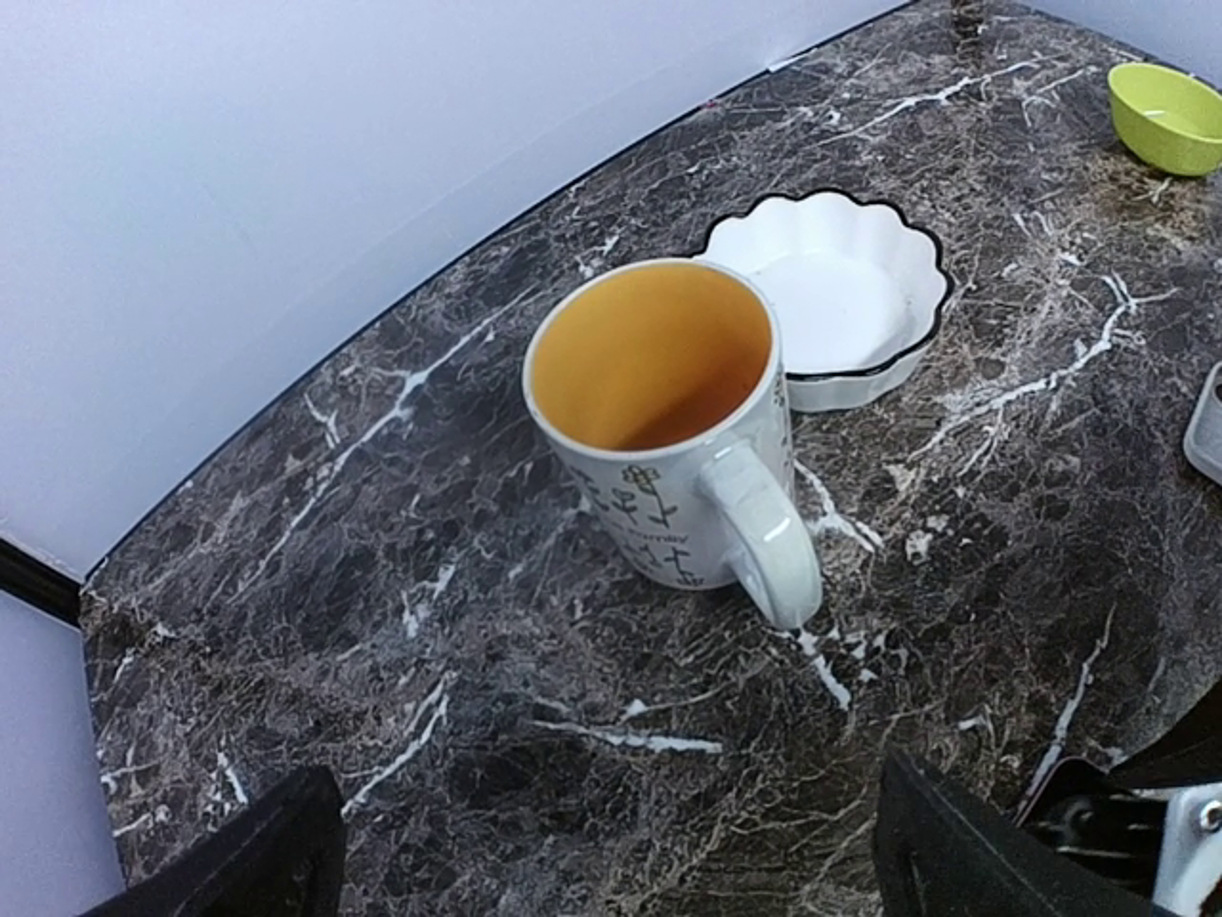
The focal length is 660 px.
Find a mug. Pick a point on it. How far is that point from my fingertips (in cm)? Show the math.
Where the fingertips would meet: pixel (611, 809), depth: about 9.2 cm
Mug: pixel (652, 373), depth: about 26.5 cm
Ahead = object depth - fingertip depth = 26.5 - 9.2 = 17.3 cm
Right of the fingertips: about 2.1 cm
Down from the fingertips: about -9.0 cm
Distance = sqrt(ahead^2 + right^2 + down^2) = sqrt(17.3^2 + 2.1^2 + (-9.0)^2) = 19.6 cm
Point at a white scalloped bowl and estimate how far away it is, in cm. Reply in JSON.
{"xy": [854, 281], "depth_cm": 34.1}
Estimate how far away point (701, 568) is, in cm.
25.8
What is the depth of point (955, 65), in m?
0.451
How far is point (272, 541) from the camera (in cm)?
38.6
